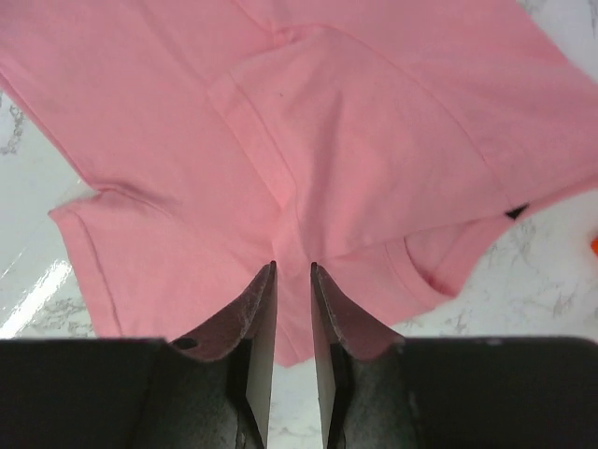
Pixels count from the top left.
Q: Lateral offset direction of the pink cloth seen at <360, 137> relative to the TCP: left or right? Answer in a sentence.
A: Relative to the end effector, the pink cloth seen at <360, 137> falls on the right.
Q: Depth to the pink cloth seen at <360, 137>, please. (Unit: inches) Answer in a sentence.
A: From the lens, the pink cloth seen at <360, 137> is about 10.6 inches away.
